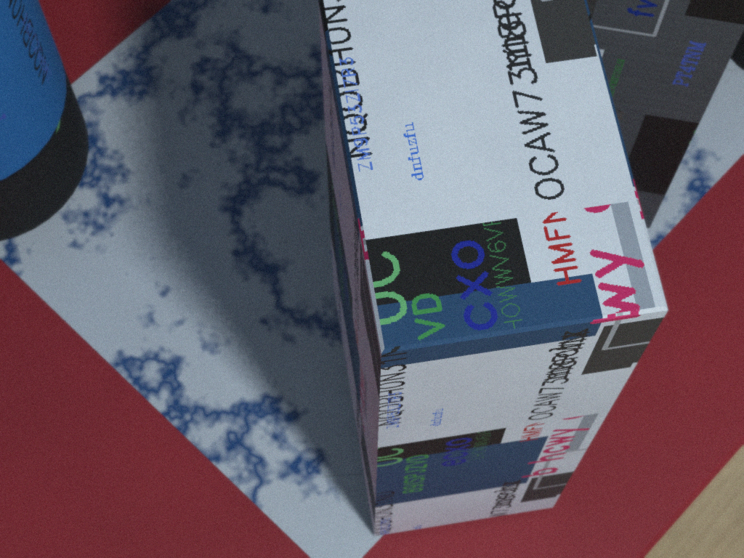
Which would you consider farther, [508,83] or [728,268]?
[728,268]

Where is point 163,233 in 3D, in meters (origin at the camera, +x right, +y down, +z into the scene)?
(-0.077, -0.017, 0.496)

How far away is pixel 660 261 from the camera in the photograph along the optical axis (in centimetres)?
49.4

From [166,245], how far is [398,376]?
21.6cm

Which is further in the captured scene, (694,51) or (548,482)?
(548,482)

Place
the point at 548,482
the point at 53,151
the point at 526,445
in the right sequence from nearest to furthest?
the point at 526,445 < the point at 548,482 < the point at 53,151

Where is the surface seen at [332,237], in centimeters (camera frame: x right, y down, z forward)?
(-1.3, -1.3, 43.6)

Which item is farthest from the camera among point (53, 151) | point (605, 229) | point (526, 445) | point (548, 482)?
point (53, 151)

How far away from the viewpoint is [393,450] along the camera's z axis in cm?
35.4

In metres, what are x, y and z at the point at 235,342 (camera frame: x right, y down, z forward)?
(-0.049, 0.023, 0.480)

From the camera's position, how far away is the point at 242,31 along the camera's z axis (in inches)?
20.84

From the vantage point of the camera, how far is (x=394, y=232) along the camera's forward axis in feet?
0.953

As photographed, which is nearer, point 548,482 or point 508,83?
point 508,83

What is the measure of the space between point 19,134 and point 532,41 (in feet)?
0.670

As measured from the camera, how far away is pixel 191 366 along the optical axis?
0.477 metres

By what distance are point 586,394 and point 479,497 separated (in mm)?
99

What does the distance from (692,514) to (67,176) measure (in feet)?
3.111

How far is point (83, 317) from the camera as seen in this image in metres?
0.483

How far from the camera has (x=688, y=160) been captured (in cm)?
50.9

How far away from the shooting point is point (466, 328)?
282mm

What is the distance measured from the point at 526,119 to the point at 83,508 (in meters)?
0.235

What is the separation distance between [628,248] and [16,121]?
0.754 ft

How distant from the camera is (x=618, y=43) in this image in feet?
1.285
